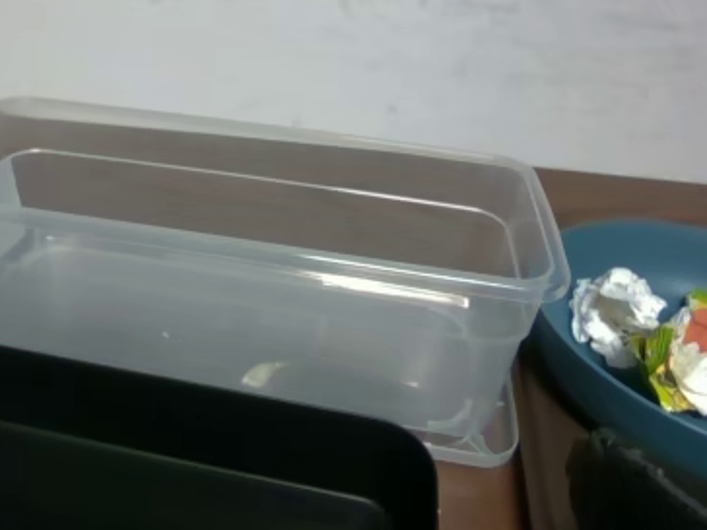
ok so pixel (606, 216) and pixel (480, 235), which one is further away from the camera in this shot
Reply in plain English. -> Comparing how far pixel (606, 216) and pixel (480, 235) are from the camera, the farther is pixel (606, 216).
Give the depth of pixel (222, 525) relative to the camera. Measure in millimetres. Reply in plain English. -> From where the picture was taken, pixel (222, 525) is about 265 mm away.
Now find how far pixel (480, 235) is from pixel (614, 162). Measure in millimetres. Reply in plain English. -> The real-world distance between pixel (614, 162) and pixel (480, 235) is approximately 311 mm.
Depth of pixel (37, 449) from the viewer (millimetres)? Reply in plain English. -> Pixel (37, 449) appears at a camera distance of 281 mm.
